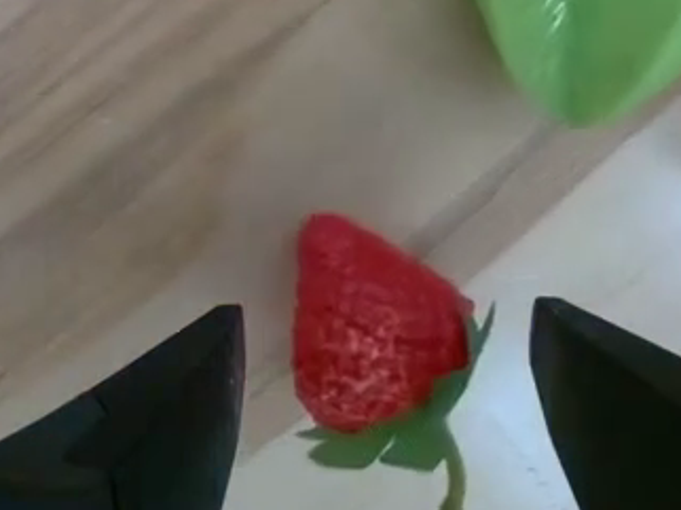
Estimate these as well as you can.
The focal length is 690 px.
The lateral shift required before the jaws line up with the strawberry near 375,333 is 0.002 metres left.
